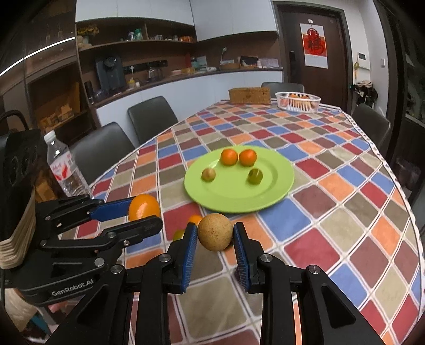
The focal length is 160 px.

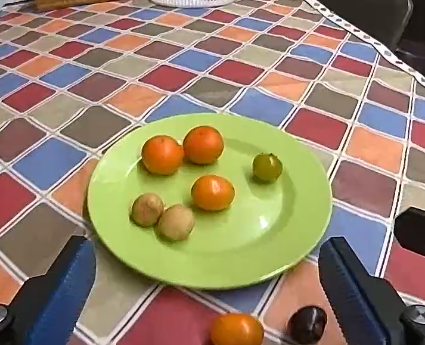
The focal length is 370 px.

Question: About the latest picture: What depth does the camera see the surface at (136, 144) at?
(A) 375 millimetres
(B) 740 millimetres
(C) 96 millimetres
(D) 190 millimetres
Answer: (A)

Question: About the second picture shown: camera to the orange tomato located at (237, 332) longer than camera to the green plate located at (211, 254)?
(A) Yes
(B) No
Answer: (B)

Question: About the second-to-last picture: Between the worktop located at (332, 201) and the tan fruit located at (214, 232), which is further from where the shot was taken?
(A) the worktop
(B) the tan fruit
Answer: (A)

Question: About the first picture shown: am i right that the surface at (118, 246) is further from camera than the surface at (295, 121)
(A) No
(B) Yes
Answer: (A)

